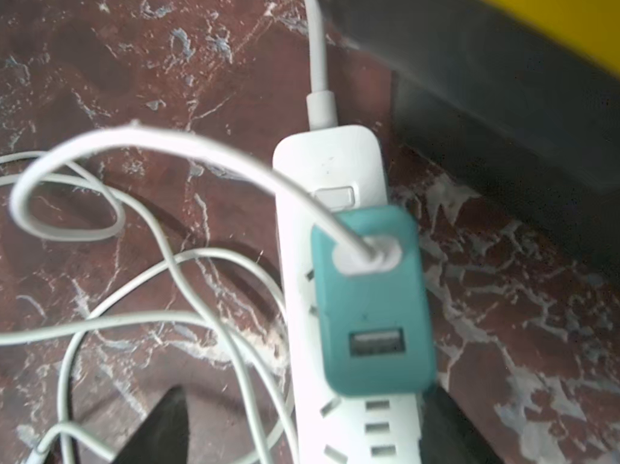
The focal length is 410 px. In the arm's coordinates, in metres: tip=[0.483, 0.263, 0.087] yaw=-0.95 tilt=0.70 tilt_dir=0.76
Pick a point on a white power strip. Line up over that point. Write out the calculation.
White power strip: at (350, 445)
Going straight down, the gripper lands at: (318, 367)
Gap right in the picture ≈ 0.011 m
Gap up in the picture ≈ -0.022 m
Picture right, in the arm's axes = (cos(yaw), sin(yaw)) = (cos(-0.95), sin(-0.95)) = (0.582, -0.813)
Picture up, in the arm's axes = (-sin(yaw), cos(yaw)) = (0.813, 0.582)
Move = gap right * picture right + gap up * picture up = 0.011 * (0.582, -0.813) + (-0.022) * (0.813, 0.582) = (-0.011, -0.022) m
Target = tip + move = (0.483, 0.263) + (-0.011, -0.022) = (0.472, 0.241) m
Length of the move = sqrt((-0.011)^2 + (-0.022)^2) = 0.025 m
Lined up to begin with (within 0.02 m)? 0.025 >= 0.02, so no
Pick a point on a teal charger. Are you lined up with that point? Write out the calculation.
Teal charger: at (373, 308)
Going straight down, the gripper lands at: (318, 367)
Gap right in the picture ≈ 0.017 m
Gap up in the picture ≈ 0.021 m
Picture right, in the arm's axes = (cos(yaw), sin(yaw)) = (cos(-0.95), sin(-0.95)) = (0.582, -0.813)
Picture up, in the arm's axes = (-sin(yaw), cos(yaw)) = (0.813, 0.582)
Move = gap right * picture right + gap up * picture up = 0.017 * (0.582, -0.813) + 0.021 * (0.813, 0.582) = (0.027, -0.002) m
Target = tip + move = (0.483, 0.263) + (0.027, -0.002) = (0.510, 0.261) m
Length of the move = sqrt(0.027^2 + (-0.002)^2) = 0.027 m
Lined up (within 0.02 m)? 0.027 >= 0.02, so no
